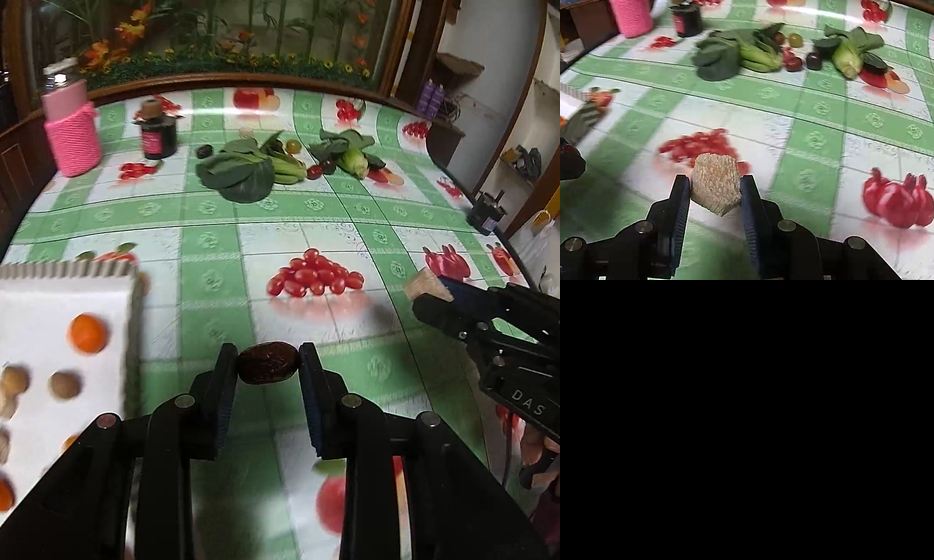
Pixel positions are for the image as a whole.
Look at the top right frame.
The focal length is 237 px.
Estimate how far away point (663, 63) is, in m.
0.368
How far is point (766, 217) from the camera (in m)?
0.084
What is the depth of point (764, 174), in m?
0.201
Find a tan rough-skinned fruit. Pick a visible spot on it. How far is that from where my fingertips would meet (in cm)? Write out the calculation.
Where the fingertips would meet: at (714, 186), depth ≈ 12.9 cm
Tan rough-skinned fruit: at (716, 183), depth ≈ 11.5 cm
Forward = object depth - fingertip depth = 11.5 - 12.9 = -1.4 cm
Right of the fingertips ≈ 0.0 cm
Down from the fingertips ≈ -0.6 cm
Distance = √(forward² + right² + down²) = √((-1.4)² + 0.0² + (-0.6)²) = 1.5 cm
